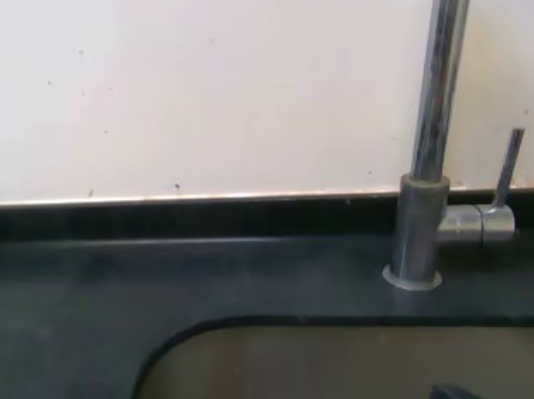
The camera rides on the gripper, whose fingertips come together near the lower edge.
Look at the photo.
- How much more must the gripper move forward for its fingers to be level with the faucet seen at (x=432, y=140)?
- 27.3cm
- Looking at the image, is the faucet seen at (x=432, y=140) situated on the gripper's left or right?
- right
